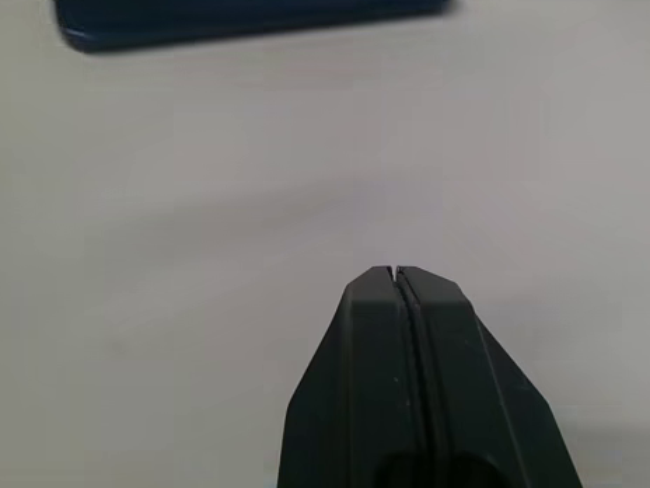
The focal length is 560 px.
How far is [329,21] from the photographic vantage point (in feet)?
0.77

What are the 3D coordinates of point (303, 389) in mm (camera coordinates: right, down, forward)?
(-3, 18, 69)

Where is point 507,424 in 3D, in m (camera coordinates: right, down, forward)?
(0.020, 0.020, 0.061)

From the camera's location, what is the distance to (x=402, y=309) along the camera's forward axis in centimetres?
7.6

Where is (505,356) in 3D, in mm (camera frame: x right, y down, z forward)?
(23, 15, 70)

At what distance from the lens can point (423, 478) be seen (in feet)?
0.20

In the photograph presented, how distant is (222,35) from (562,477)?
211mm

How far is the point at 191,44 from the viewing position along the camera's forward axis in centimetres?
22.4

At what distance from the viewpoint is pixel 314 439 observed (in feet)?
0.20

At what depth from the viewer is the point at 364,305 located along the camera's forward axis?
77 mm

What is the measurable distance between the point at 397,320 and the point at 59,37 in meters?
0.21

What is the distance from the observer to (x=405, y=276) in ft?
0.29

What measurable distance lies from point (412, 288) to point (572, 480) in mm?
33

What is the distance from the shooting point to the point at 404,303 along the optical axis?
0.257 feet

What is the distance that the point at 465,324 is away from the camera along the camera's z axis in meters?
0.07
